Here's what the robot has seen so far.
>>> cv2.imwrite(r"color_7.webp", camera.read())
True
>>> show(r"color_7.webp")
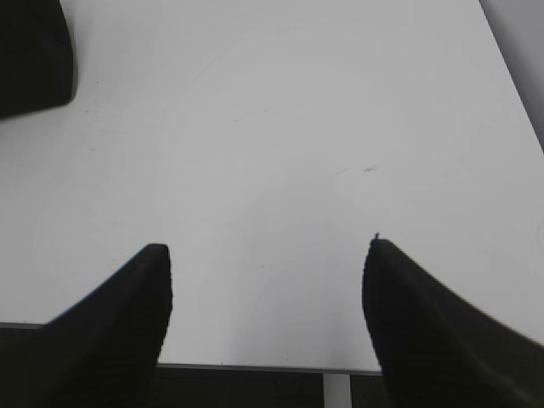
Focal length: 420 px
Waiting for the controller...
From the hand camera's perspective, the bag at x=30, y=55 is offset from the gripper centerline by 0.9 inches up.
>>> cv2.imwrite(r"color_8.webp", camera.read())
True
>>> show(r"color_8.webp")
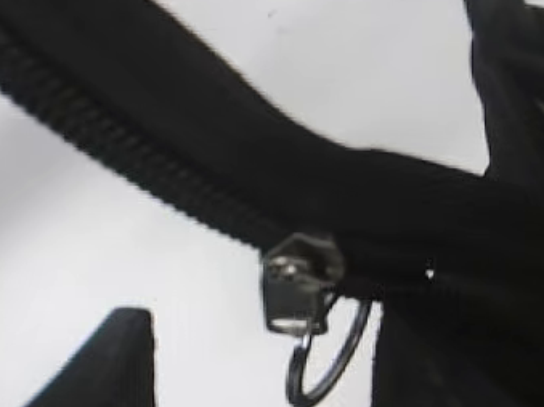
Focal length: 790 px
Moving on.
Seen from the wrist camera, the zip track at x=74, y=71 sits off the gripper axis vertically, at 1.9 inches up.
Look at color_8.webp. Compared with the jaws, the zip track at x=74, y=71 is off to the left.
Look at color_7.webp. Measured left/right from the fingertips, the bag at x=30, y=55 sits 8.7 inches to the left.
